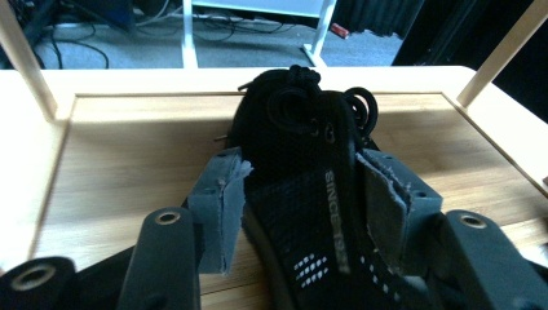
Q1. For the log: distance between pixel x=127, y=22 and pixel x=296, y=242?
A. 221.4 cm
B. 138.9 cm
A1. B

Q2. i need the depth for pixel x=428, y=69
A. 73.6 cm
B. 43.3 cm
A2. B

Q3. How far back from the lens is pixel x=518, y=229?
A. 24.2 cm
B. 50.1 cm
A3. A

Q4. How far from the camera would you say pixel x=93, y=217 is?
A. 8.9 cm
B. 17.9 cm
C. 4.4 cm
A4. B

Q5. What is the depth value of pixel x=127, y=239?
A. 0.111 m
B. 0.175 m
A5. B

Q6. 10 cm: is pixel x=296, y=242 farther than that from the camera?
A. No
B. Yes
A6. B

